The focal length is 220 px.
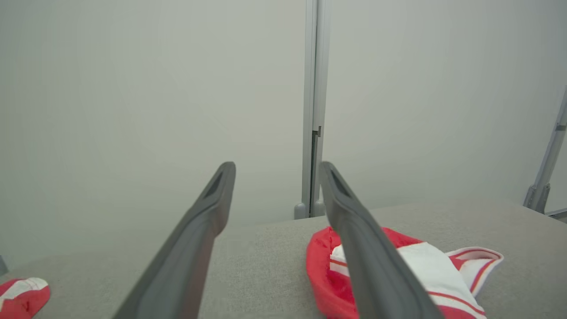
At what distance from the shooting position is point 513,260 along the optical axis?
311 millimetres

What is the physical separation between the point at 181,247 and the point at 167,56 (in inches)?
23.40

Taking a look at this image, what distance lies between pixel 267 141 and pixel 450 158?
27.14 inches

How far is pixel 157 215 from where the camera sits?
2.100ft

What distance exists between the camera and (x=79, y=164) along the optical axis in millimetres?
557

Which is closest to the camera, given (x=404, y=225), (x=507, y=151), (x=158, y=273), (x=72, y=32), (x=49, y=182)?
(x=158, y=273)

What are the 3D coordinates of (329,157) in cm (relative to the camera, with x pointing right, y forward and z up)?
(14.8, 69.5, -1.4)

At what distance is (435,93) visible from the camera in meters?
0.70

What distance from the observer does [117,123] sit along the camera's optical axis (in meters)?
0.55

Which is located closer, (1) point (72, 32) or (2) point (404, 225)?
(2) point (404, 225)

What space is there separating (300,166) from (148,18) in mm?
553

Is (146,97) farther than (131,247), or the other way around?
(146,97)

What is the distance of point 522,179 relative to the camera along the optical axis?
3.001 feet

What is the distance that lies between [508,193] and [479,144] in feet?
1.17

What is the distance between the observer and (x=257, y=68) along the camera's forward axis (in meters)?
0.58

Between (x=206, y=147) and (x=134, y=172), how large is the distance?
205 mm

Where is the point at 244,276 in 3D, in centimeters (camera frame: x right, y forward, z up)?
(-5.4, 29.9, -17.2)

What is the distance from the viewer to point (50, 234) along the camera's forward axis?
0.59 m

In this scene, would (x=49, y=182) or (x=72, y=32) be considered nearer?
(x=72, y=32)

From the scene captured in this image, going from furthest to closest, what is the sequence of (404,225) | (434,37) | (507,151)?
(507,151) > (434,37) > (404,225)

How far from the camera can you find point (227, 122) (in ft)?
1.97

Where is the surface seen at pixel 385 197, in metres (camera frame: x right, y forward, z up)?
(0.373, 0.790, -0.164)

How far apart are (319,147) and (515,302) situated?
512mm
